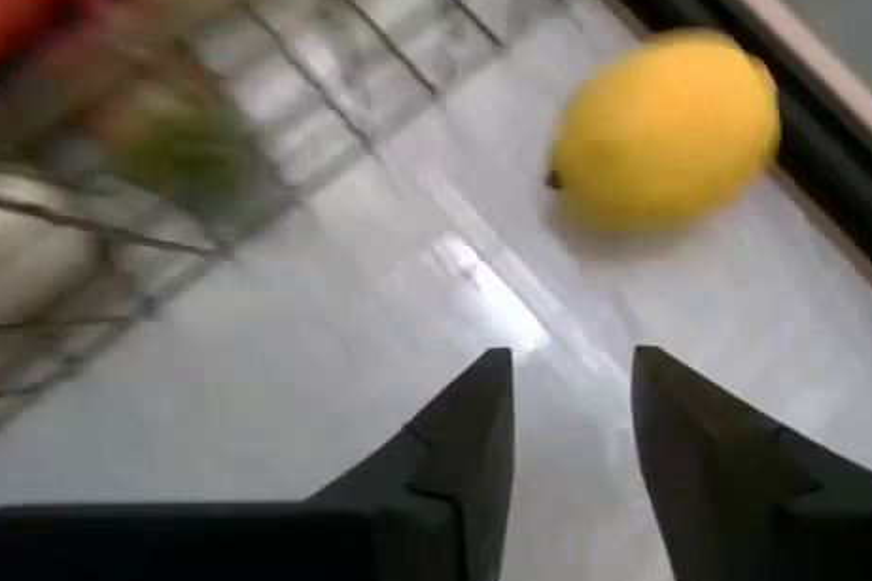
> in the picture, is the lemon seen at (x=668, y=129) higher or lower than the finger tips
higher
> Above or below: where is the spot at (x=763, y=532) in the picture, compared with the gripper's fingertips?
below
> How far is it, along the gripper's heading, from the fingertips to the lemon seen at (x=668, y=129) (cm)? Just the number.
8.4
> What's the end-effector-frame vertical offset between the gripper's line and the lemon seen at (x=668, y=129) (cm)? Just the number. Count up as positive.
+3.2
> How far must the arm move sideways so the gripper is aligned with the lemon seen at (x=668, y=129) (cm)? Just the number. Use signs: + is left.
-3.3
